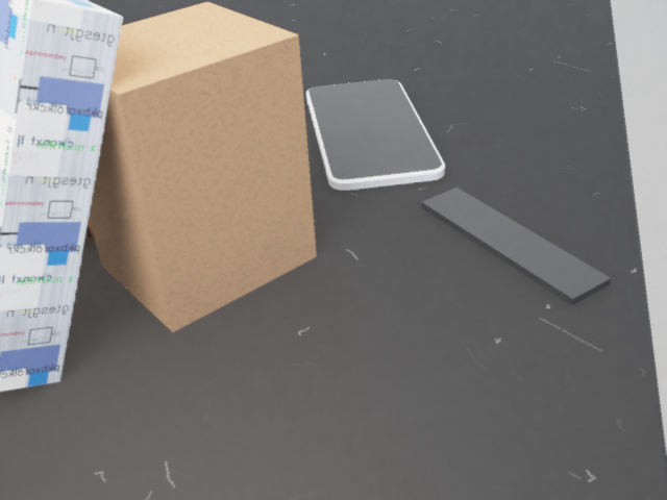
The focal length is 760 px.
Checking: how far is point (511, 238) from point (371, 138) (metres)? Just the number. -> 0.146
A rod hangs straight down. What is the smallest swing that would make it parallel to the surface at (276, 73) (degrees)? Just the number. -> 0
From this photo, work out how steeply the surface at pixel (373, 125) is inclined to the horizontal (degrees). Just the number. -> 0
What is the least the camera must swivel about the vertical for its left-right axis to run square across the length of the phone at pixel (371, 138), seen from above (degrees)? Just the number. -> 6
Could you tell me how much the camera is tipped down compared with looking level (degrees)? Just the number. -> 35
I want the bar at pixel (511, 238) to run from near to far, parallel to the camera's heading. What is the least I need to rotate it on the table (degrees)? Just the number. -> 32
